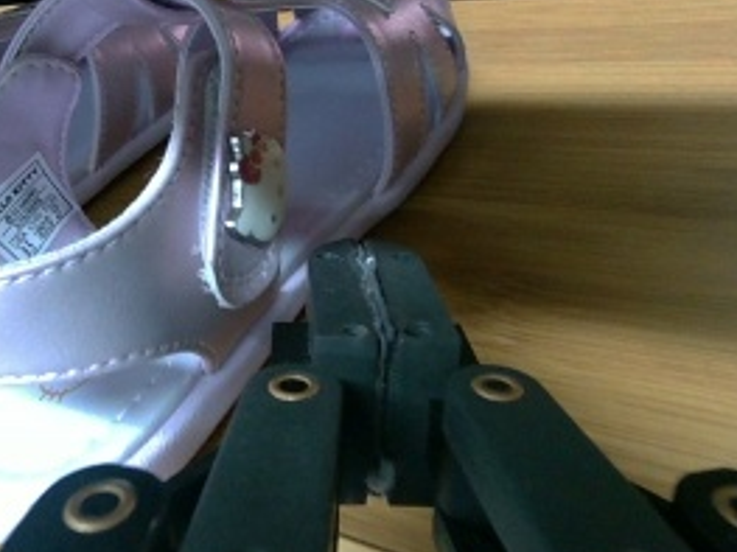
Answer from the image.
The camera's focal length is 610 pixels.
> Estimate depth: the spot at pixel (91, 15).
Approximately 111 mm.
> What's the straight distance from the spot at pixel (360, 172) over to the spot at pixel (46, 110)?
Just about 72 mm.
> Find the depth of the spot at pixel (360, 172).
Looks like 149 mm.
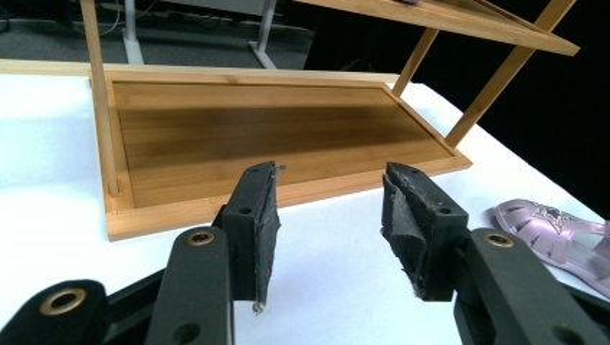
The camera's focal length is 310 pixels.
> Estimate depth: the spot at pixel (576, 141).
Approximately 850 mm.
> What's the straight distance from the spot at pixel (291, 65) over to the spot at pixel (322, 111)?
Just about 1725 mm.
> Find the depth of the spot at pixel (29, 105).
Looks like 293 mm.
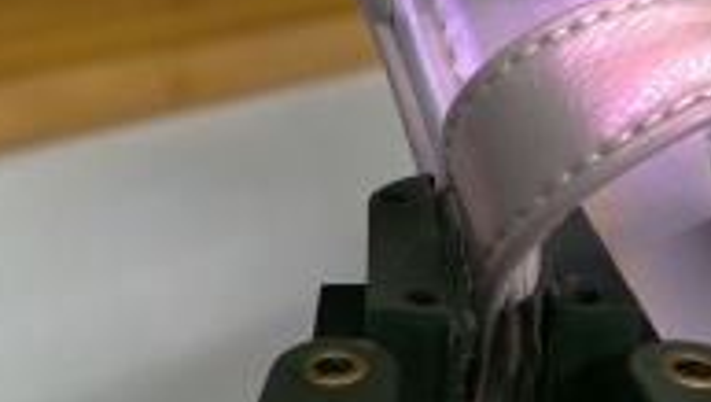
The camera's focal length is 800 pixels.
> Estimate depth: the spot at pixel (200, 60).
Approximately 271 mm.
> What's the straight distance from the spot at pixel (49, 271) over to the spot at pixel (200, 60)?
Just about 86 mm.
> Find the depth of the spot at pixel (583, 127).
Looks like 79 mm.
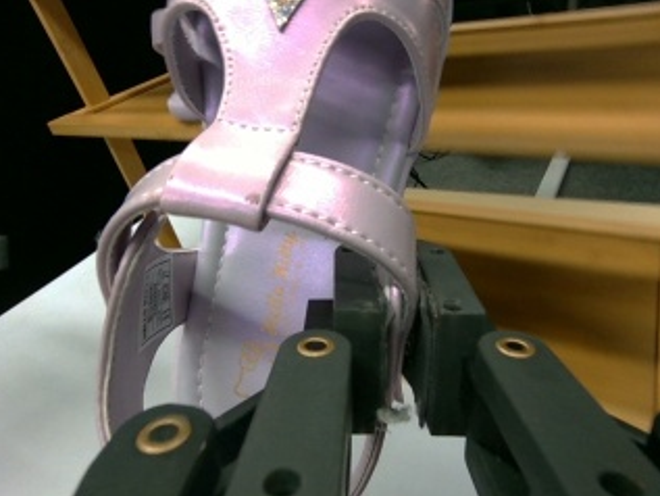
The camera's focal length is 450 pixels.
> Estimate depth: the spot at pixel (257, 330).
Approximately 148 mm.
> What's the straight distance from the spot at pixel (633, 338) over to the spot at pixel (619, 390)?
Just about 49 mm.
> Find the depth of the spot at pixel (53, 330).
Looks like 465 mm.
